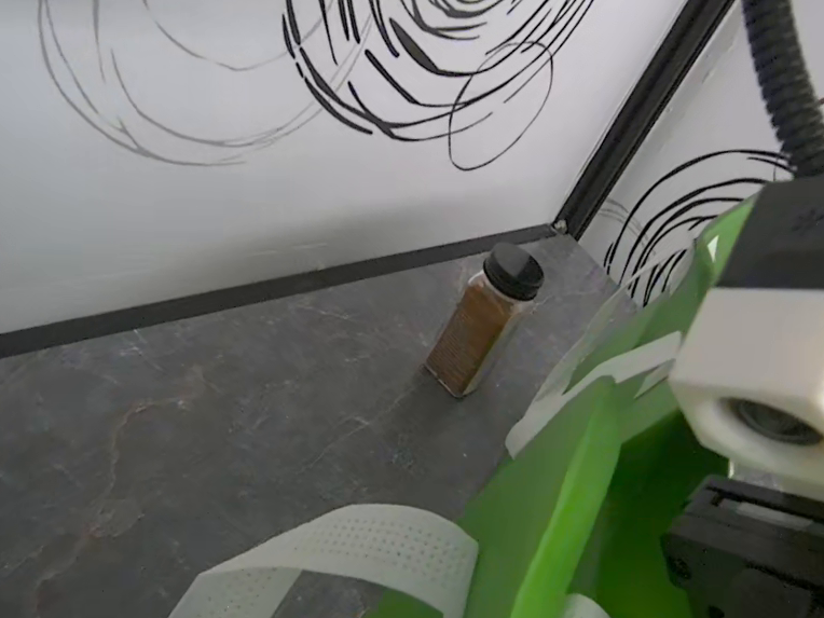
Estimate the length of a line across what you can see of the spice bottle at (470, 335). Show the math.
Actual size ~ 11.3 cm
Edges: (439, 382), (526, 252)
Size in the image = sqrt((526 - 439)**2 + (382 - 252)**2) = 156 px
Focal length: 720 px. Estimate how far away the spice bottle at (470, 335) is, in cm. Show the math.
Distance = focal length * actual size / size in the image = 720 * 11.3 / 156 = 52.2 cm
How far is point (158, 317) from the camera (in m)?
0.476
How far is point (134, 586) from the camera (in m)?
0.358
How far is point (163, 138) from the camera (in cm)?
42.9
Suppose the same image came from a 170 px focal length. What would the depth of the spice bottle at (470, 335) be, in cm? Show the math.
Distance = focal length * actual size / size in the image = 170 * 11.3 / 156 = 12.3 cm
